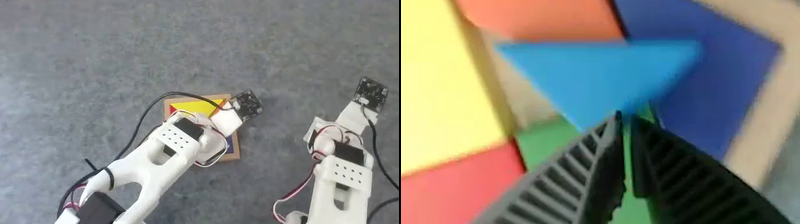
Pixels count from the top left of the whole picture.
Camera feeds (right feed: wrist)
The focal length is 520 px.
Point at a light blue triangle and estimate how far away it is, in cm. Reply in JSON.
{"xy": [601, 75], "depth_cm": 12.5}
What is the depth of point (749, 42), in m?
0.124
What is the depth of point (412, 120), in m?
0.137
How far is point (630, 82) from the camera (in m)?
0.125
